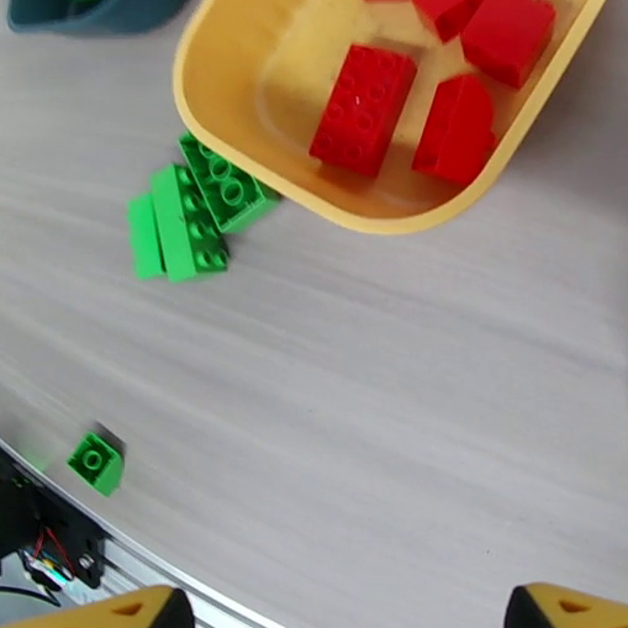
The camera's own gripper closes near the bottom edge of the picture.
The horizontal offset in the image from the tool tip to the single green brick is 7.5 in to the left.
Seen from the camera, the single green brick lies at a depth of 13.3 in.
